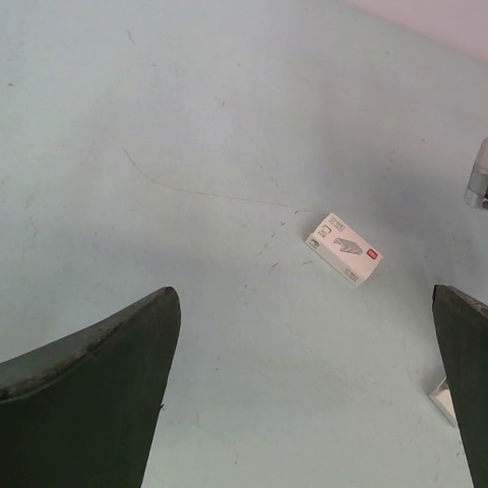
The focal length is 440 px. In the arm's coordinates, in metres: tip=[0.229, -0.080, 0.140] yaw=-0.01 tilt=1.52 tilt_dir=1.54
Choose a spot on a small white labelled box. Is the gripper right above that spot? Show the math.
Small white labelled box: at (336, 243)
Spot straight below the gripper: (217, 407)
Gap right in the picture ≈ 0.072 m
Gap up in the picture ≈ 0.124 m
Picture right, in the arm's axes = (cos(yaw), sin(yaw)) = (cos(-0.01), sin(-0.01)) = (1.000, -0.010)
Picture up, in the arm's axes = (-sin(yaw), cos(yaw)) = (0.010, 1.000)
Move = gap right · picture right + gap up · picture up = 0.072 · (1.000, -0.010) + 0.124 · (0.010, 1.000) = (0.073, 0.123) m
Target = tip + move = (0.229, -0.080) + (0.073, 0.123) = (0.302, 0.043) m
Length of the move = √(0.073² + 0.123²) = 0.143 m
Lined up (within 0.02 m)? 0.143 ≥ 0.02, so no
